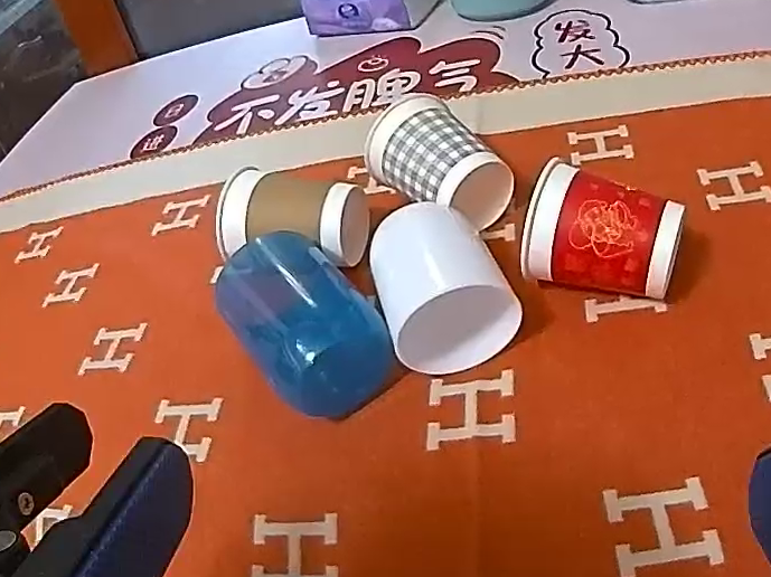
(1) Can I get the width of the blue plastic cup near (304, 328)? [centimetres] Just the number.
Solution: 7.0
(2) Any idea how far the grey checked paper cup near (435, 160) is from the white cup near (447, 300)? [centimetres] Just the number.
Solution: 12.1
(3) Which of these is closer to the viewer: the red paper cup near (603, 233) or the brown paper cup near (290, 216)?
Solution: red paper cup
